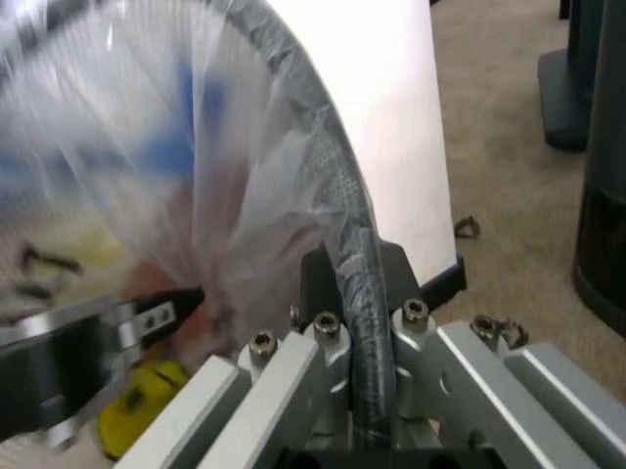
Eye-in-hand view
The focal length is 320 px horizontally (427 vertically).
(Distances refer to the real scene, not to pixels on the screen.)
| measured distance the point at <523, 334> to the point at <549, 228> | 0.232 m |
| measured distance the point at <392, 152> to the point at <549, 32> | 1.293 m |
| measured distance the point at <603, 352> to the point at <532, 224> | 0.260 m |
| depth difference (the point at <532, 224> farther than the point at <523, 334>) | 0.149 m |
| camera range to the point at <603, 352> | 0.455 m |
